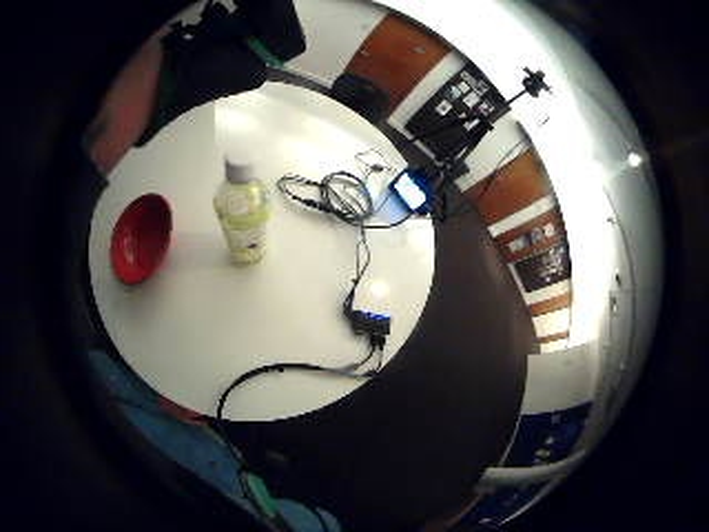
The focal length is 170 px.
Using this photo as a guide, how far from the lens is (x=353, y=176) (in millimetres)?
477

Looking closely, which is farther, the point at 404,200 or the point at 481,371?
the point at 481,371

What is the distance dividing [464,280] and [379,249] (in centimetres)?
196.2

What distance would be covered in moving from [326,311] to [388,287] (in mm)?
168

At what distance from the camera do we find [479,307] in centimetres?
189.1

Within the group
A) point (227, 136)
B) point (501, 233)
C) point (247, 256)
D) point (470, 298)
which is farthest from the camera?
point (501, 233)

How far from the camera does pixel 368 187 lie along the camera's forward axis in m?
0.522

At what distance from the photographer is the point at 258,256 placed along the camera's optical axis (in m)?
0.254

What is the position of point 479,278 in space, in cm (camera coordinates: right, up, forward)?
(180.0, -33.1, 216.4)

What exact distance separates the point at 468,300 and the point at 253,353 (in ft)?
7.317

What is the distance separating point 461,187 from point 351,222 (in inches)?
144.87

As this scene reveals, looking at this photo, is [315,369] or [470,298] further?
[470,298]

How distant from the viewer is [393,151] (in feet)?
2.442

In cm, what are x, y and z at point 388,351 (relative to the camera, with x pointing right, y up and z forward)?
(6.5, -21.3, 34.1)

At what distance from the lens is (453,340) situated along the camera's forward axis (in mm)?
1439

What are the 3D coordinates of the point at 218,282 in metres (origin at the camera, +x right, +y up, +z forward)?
(-0.247, -0.046, 0.233)

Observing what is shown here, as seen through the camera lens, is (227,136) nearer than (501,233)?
Yes

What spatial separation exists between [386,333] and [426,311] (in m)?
1.262

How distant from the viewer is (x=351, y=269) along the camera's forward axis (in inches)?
15.13

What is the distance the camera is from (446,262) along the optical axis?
184.5 centimetres

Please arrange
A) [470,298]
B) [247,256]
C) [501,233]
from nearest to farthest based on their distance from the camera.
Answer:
[247,256] → [470,298] → [501,233]

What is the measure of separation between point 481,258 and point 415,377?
2.264 meters

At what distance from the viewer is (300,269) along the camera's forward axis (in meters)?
0.323
